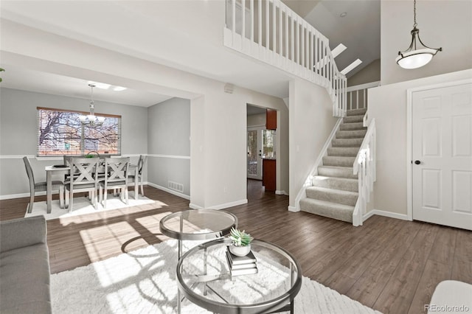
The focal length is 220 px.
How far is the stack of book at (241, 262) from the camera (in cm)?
133.1
